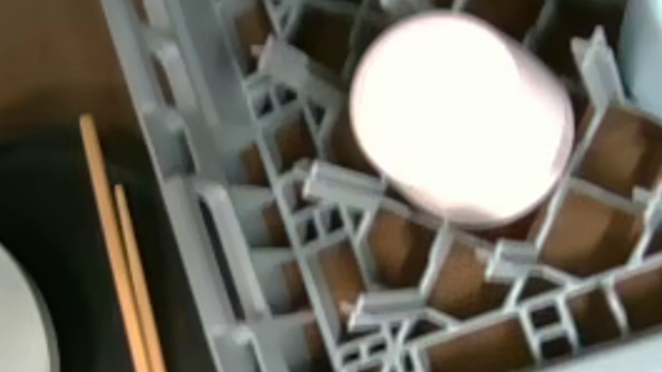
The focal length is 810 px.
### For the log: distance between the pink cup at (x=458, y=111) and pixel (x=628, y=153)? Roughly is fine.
The distance from the pink cup at (x=458, y=111) to pixel (x=628, y=153) is 0.11 metres.

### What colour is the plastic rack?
The rack is grey.

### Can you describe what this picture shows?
A pale pink, cup-like object sits overturned in a grey plastic dish rack, with a pair of wooden chopsticks and part of a pale round dish on a dark surface to the left.

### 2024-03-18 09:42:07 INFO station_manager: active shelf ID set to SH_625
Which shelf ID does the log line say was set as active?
SH_625

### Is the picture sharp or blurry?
It is rather blurry, with soft edges throughout.

